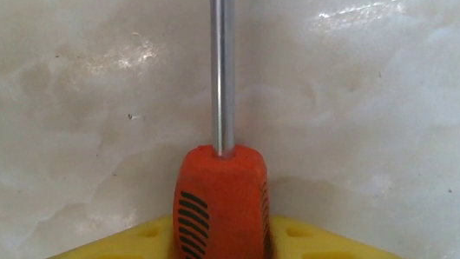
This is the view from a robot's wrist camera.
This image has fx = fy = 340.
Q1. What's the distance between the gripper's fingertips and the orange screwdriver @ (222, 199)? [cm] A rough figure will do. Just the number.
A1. 3

